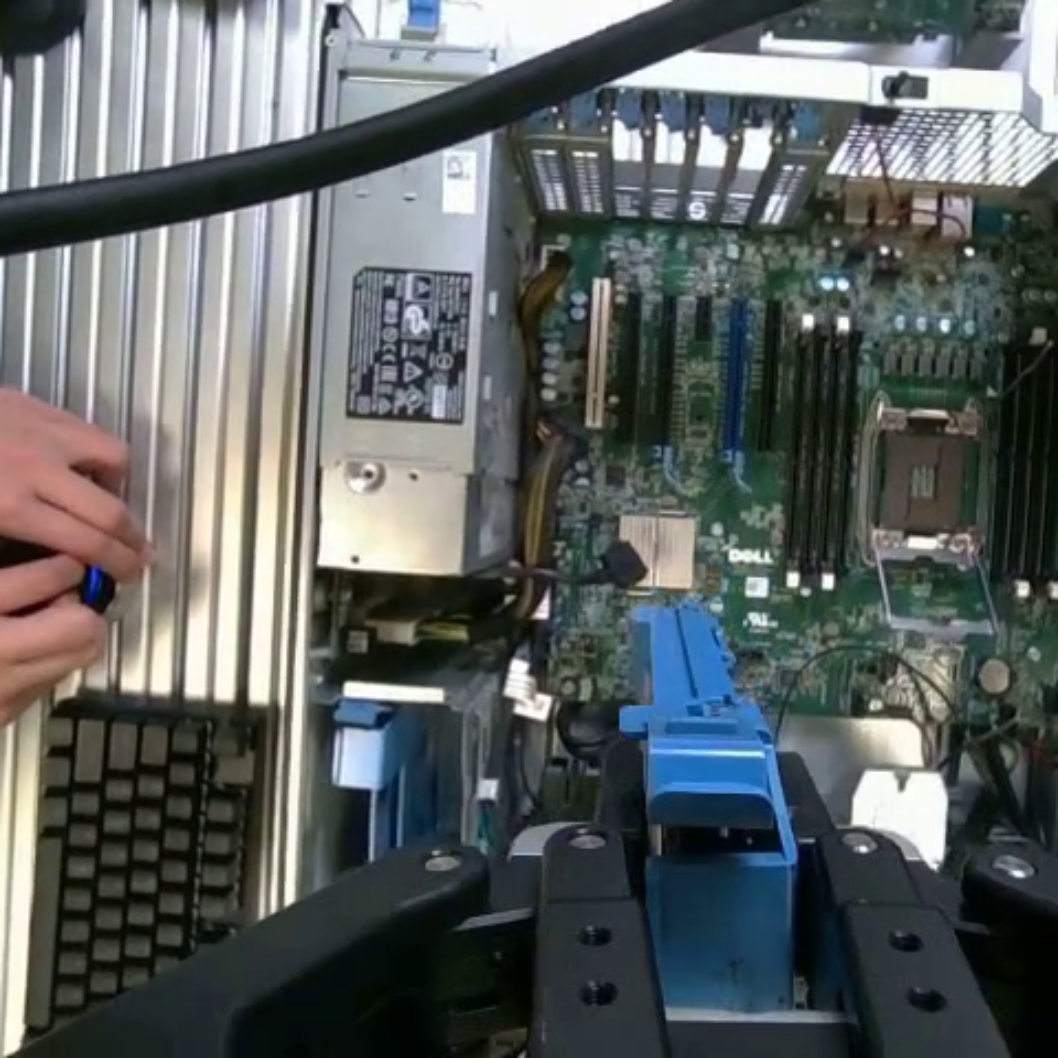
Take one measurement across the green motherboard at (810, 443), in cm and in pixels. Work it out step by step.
Actual span ≈ 29.0 cm
Edge pixels: (810, 230), (810, 713)
Span in the image = 713 − 230 = 483 px
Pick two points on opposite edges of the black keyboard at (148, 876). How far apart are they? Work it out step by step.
Actual span ≈ 12.4 cm
Edge pixels: (35, 868), (244, 883)
Span in the image = √((244 − 35)² + (883 − 868)²) = 210 px
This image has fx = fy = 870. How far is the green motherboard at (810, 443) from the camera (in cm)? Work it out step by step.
Distance from the camera = focal length × actual span ÷ span in the image = 870 × 29.0 ÷ 483 = 52.2 cm
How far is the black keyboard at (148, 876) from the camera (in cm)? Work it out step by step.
Distance from the camera = focal length × actual span ÷ span in the image = 870 × 12.4 ÷ 210 = 51.4 cm
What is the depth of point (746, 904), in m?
0.113
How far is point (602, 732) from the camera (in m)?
0.523
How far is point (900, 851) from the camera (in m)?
0.109
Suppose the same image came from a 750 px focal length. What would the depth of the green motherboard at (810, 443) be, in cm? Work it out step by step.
Distance from the camera = focal length × actual span ÷ span in the image = 750 × 29.0 ÷ 483 = 45.0 cm
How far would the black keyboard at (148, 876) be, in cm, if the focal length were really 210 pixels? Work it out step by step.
Distance from the camera = focal length × actual span ÷ span in the image = 210 × 12.4 ÷ 210 = 12.4 cm
